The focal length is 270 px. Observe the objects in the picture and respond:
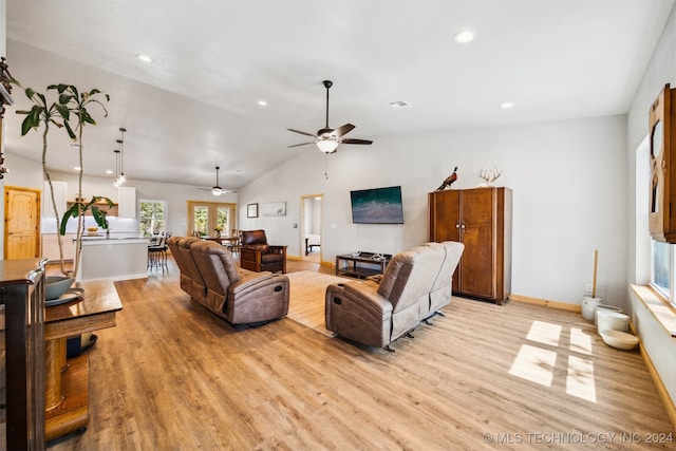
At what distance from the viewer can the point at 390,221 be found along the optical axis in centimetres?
575

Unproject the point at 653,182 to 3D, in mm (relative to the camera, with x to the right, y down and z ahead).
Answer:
(1561, -214, 1329)

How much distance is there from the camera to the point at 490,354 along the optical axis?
8.34 ft

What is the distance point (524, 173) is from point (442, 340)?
9.97 ft

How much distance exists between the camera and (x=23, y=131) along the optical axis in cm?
166

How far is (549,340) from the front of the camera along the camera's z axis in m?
2.84

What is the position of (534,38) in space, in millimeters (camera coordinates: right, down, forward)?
(1691, -1605, 2305)

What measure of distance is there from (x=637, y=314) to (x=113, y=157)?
10.2m

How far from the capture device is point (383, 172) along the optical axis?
5.96m

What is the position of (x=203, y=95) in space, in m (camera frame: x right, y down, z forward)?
(-2.07, -1.99, 4.12)

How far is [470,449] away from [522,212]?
376 centimetres

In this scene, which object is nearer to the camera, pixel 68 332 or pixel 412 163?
pixel 68 332

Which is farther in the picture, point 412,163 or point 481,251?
point 412,163

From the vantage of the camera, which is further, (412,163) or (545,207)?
(412,163)

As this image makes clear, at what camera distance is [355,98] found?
154 inches

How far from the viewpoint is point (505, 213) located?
401 centimetres

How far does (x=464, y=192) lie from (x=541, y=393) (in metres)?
2.87

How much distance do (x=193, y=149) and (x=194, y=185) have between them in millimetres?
3752

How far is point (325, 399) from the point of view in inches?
74.2

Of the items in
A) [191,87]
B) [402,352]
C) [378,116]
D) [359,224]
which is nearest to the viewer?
[402,352]

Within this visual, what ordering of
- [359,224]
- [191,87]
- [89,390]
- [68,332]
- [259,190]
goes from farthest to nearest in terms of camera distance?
[259,190] → [359,224] → [191,87] → [89,390] → [68,332]

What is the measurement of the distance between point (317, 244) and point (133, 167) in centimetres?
625

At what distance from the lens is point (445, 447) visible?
1.50 meters
